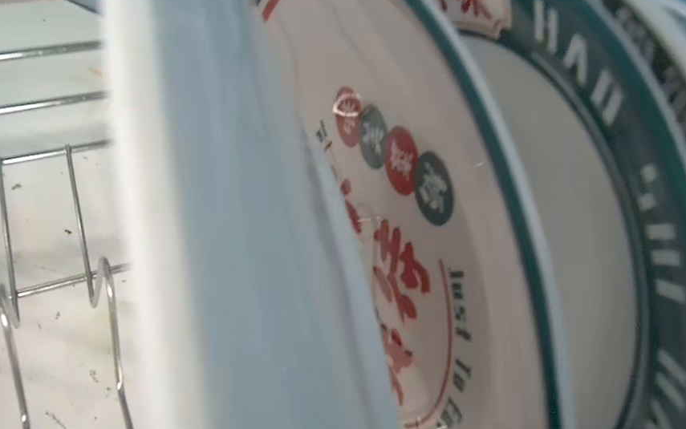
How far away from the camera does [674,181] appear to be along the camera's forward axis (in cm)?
10.7

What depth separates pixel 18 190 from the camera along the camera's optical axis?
283 mm

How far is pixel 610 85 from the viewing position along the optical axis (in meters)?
0.118

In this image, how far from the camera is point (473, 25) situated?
15.1 cm

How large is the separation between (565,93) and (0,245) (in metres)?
0.266

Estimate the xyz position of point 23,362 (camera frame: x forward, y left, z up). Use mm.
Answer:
(258, 145, -63)

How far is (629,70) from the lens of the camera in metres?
0.112

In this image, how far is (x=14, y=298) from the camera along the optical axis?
0.265 meters

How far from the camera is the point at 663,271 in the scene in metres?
0.112

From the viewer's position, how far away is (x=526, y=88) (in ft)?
0.460

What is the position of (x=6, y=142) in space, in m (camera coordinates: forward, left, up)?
(0.290, 0.173, 0.035)

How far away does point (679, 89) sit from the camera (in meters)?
0.110

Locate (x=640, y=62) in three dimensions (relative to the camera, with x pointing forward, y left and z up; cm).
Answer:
(11.1, -6.3, 3.0)
